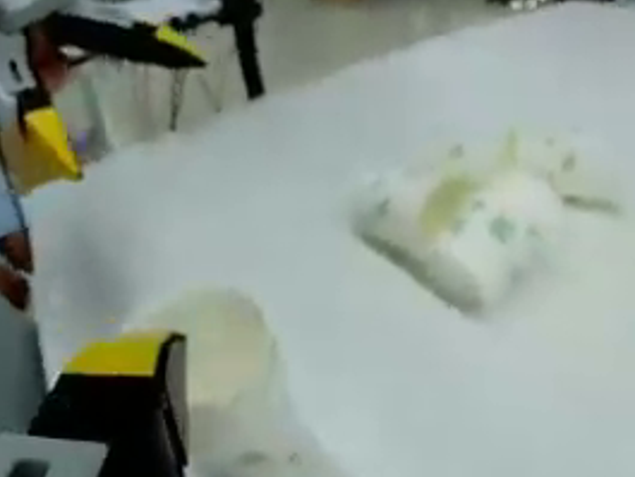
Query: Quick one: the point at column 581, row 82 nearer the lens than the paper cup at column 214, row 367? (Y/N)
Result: N
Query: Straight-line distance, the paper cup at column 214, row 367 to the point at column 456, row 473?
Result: 12.8 centimeters
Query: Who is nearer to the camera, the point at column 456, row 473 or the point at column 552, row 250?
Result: the point at column 456, row 473
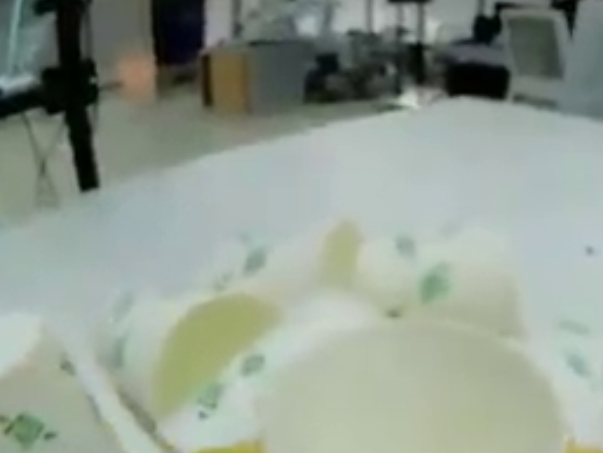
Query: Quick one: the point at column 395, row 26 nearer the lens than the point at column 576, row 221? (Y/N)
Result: N
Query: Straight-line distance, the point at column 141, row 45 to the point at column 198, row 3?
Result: 89.9 centimeters
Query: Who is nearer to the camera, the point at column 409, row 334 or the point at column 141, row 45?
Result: the point at column 409, row 334
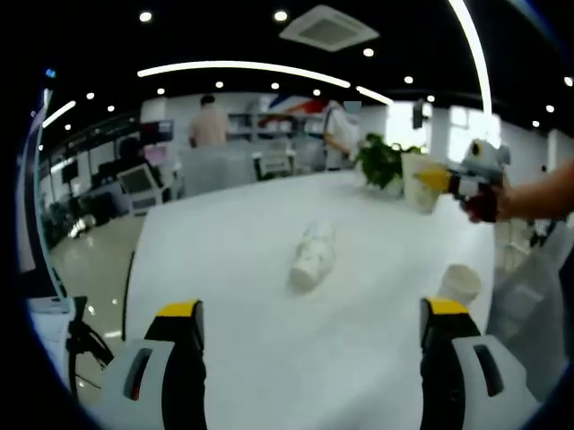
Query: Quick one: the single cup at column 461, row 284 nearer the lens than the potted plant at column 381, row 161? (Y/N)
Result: Y
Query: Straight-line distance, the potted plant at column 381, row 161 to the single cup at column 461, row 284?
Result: 66.4 centimeters
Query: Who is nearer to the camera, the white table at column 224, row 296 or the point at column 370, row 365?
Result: the point at column 370, row 365
